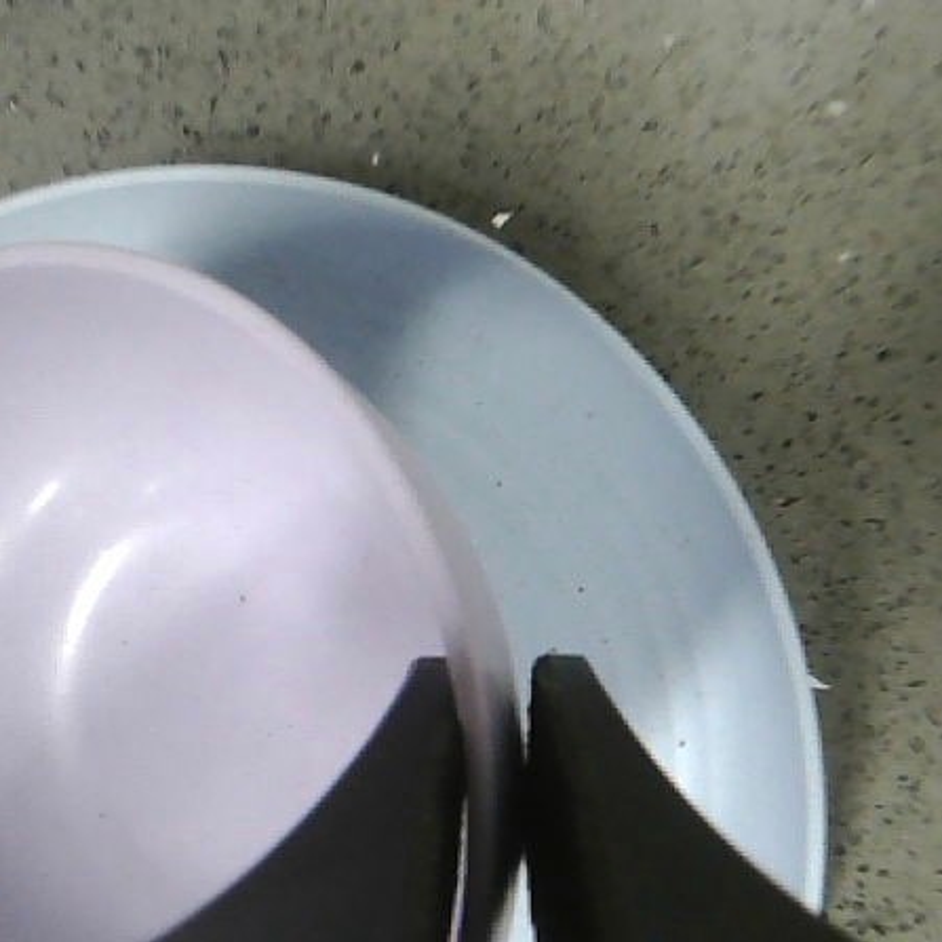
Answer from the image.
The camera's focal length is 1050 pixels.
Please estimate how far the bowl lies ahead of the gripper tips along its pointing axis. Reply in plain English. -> The forward distance from the fingertips along the gripper's axis to the bowl is 56 millimeters.
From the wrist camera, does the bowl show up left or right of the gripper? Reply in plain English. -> Compared with the jaws, the bowl is off to the left.
